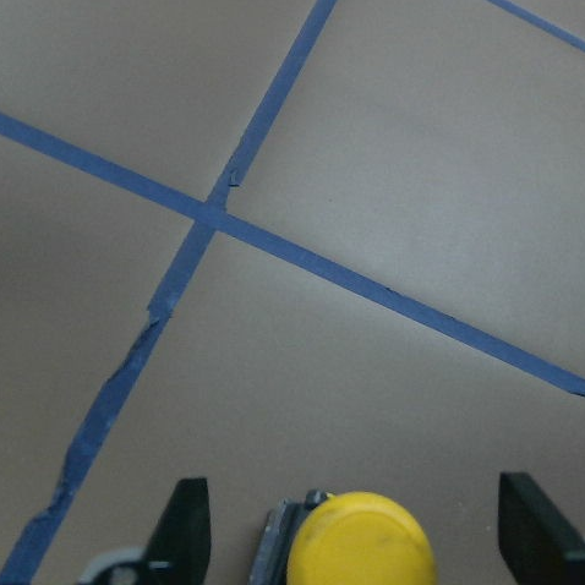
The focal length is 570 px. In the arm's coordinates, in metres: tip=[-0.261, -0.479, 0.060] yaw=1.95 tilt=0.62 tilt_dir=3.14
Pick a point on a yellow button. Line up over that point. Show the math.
Yellow button: pixel (359, 539)
Spot straight below the gripper: (303, 515)
Error right in the picture ≈ -0.007 m, ignoring height (the point only appears right of the landing spot because of the viewpoint)
Error up in the picture ≈ -0.012 m
Picture right, in the arm's axes = (cos(yaw), sin(yaw)) = (cos(1.95), sin(1.95)) = (-0.370, 0.929)
Picture up, in the arm's axes = (-sin(yaw), cos(yaw)) = (-0.929, -0.370)
Move = error right × picture right + error up × picture up = -0.007 × (-0.370, 0.929) + (-0.012) × (-0.929, -0.370) = (0.014, -0.002) m
New position = tip + move = (-0.261, -0.479) + (0.014, -0.002) = (-0.247, -0.481) m
Distance to move = √(0.014² + (-0.002)²) = 0.014 m
Lined up already (within 0.02 m)? 0.014 < 0.02, so yes
